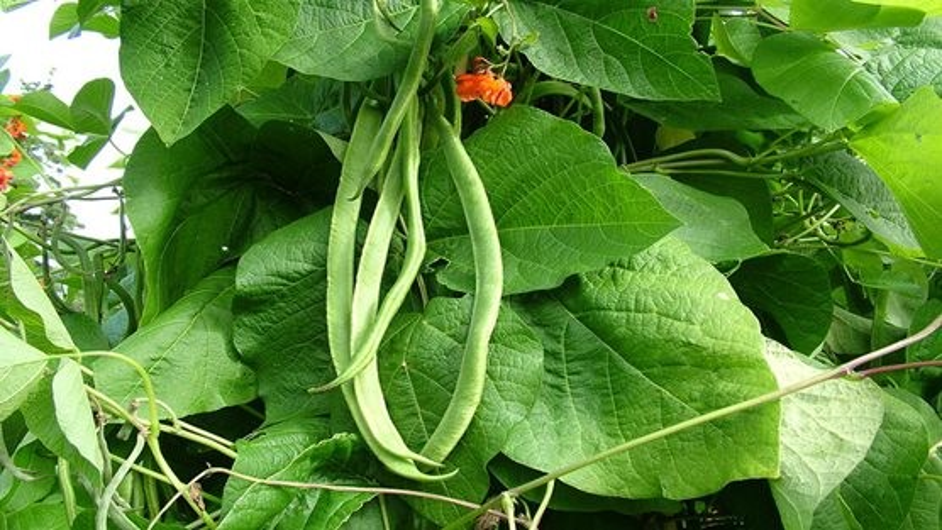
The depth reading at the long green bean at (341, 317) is 87.2 centimeters.
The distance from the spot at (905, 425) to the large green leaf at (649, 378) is 19.5 centimeters.
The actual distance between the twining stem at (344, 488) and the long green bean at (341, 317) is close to 9.8 centimeters.
